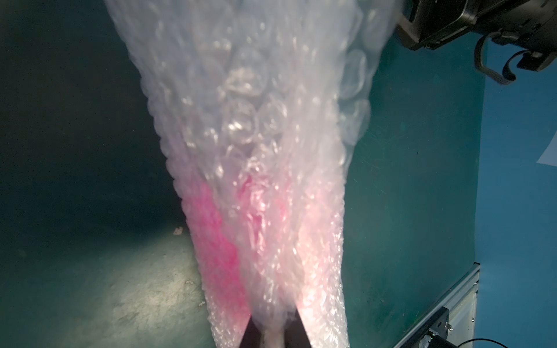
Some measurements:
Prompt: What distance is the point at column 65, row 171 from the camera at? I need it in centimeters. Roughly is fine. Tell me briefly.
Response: Along the camera's viewing axis, the point at column 65, row 171 is 11 centimeters out.

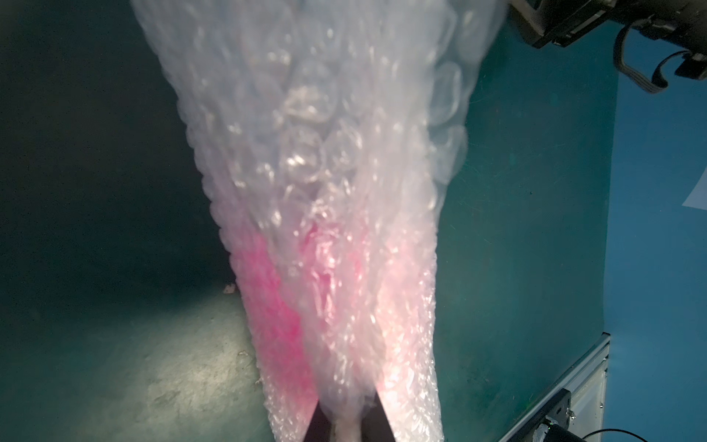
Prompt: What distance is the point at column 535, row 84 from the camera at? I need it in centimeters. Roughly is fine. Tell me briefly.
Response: Along the camera's viewing axis, the point at column 535, row 84 is 27 centimeters out.

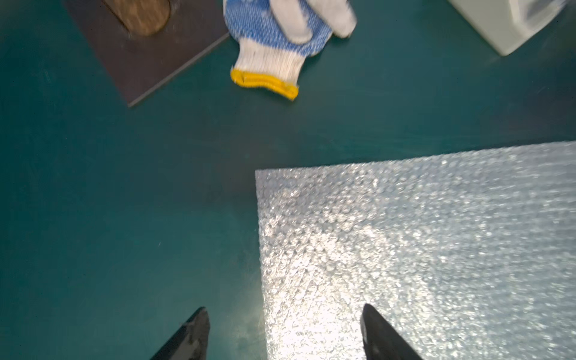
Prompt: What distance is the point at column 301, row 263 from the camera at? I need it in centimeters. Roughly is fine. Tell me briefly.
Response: Along the camera's viewing axis, the point at column 301, row 263 is 21 centimeters out.

